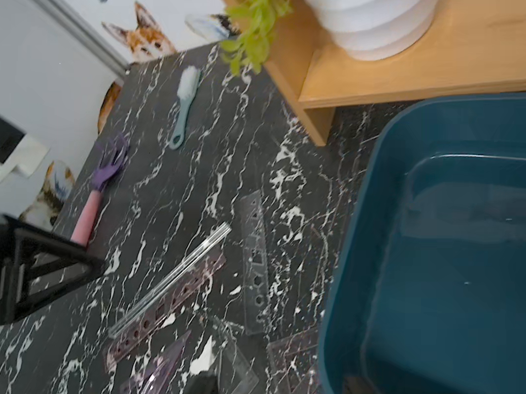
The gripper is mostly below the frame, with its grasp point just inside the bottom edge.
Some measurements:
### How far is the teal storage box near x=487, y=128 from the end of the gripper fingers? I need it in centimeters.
28 centimeters.

